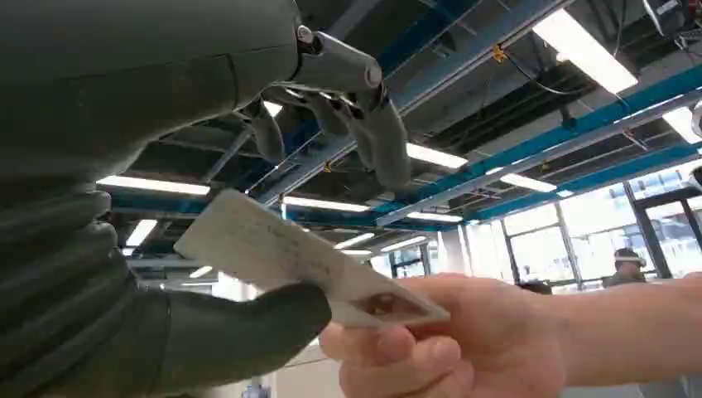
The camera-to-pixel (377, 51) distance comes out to 7.9 ft.
